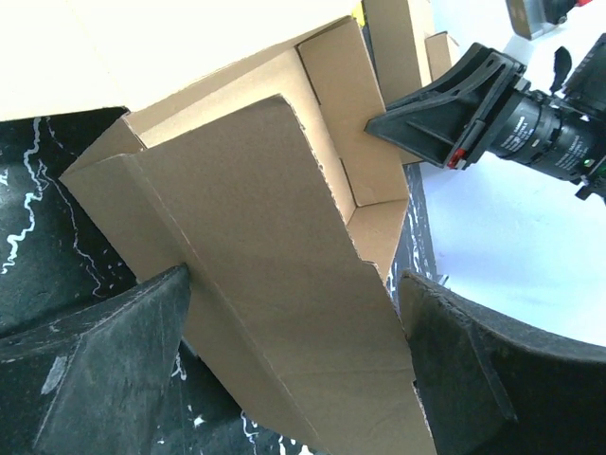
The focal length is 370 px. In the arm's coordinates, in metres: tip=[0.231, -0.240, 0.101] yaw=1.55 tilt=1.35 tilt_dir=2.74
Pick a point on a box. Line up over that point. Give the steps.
Box: pixel (251, 177)
Where the gripper would land: (152, 288)
Error right in the image ≈ -0.044 m (measured parallel to the ground, though from here the point appears right of the landing spot)
Error up in the image ≈ 0.024 m
Image right, in the arm's axes = (cos(yaw), sin(yaw)) = (cos(1.55), sin(1.55)) = (0.021, 1.000)
Image up, in the arm's axes = (-sin(yaw), cos(yaw)) = (-1.000, 0.021)
Move = error right · image right + error up · image up = -0.044 · (0.021, 1.000) + 0.024 · (-1.000, 0.021) = (-0.025, -0.043) m
New position = tip + move = (0.231, -0.240) + (-0.025, -0.043) = (0.206, -0.283) m
Distance to move = √((-0.025)² + (-0.043)²) = 0.050 m
Lined up to begin with (within 0.02 m)? 0.050 ≥ 0.02, so no
